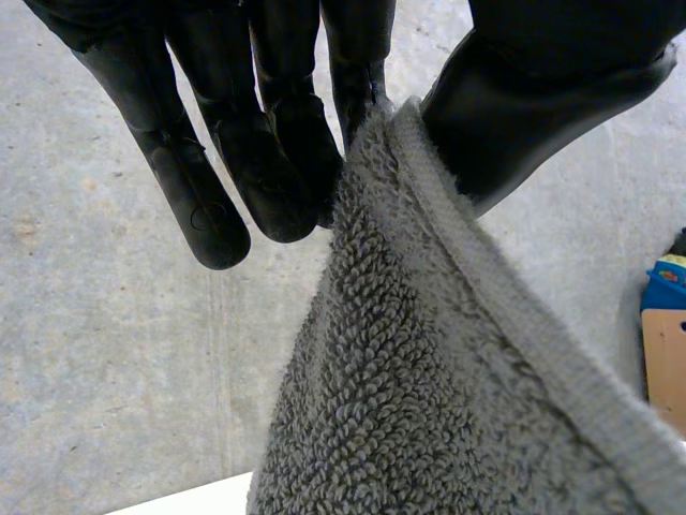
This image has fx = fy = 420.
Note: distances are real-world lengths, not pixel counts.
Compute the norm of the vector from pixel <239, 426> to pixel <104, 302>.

~28.7 centimeters

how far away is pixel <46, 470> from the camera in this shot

~56.3 centimeters

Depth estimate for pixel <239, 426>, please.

~68.7 centimeters

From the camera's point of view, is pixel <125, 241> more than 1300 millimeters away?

Nope

